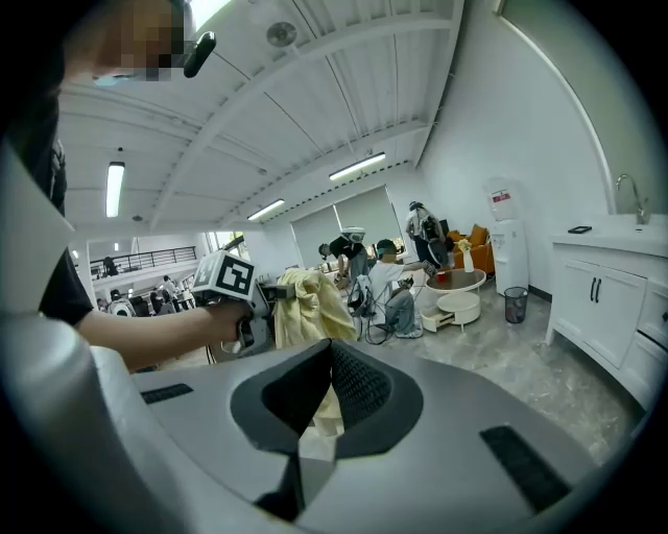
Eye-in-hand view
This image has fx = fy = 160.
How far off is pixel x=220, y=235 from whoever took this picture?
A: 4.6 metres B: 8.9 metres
A: 4.6 metres

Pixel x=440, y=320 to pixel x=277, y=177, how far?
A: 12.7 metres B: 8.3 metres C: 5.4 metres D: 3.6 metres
D: 3.6 metres

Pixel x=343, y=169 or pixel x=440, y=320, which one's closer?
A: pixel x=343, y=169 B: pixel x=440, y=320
B: pixel x=440, y=320

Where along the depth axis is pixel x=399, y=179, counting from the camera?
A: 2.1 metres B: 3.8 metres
B: 3.8 metres

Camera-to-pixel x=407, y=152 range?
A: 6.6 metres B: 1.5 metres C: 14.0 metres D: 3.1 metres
D: 3.1 metres

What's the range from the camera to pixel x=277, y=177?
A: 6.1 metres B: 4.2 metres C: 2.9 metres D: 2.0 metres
C: 2.9 metres

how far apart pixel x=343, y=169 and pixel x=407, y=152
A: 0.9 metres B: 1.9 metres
B: 1.9 metres

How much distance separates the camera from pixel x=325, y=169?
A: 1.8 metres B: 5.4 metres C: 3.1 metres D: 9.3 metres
C: 3.1 metres

